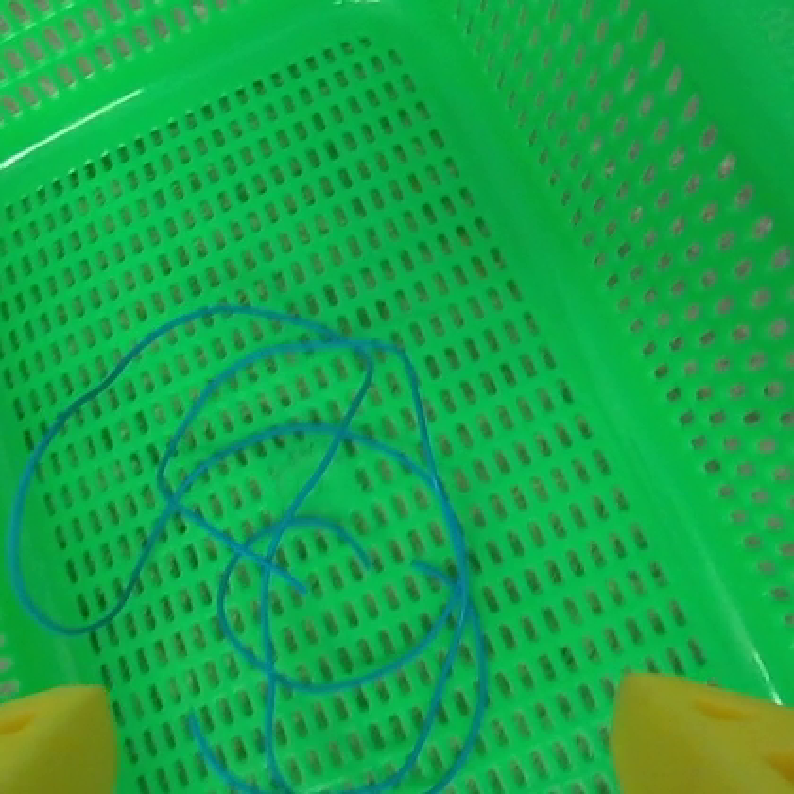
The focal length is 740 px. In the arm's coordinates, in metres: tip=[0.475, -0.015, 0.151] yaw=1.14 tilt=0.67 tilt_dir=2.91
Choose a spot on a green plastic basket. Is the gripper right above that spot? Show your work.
Green plastic basket: pixel (656, 259)
Going straight down, the gripper lands at: (426, 646)
Error right in the picture ~ 0.064 m
Error up in the picture ~ 0.096 m
Picture right, in the arm's axes = (cos(yaw), sin(yaw)) = (cos(1.14), sin(1.14)) = (0.418, 0.909)
Picture up, in the arm's axes = (-sin(yaw), cos(yaw)) = (-0.909, 0.418)
Move = error right * picture right + error up * picture up = 0.064 * (0.418, 0.909) + 0.096 * (-0.909, 0.418) = (-0.061, 0.098) m
Target = tip + move = (0.475, -0.015) + (-0.061, 0.098) = (0.414, 0.083) m
Distance to move = sqrt((-0.061)**2 + 0.098**2) = 0.115 m
Lined up (within 0.02 m)? 0.115 >= 0.02, so no
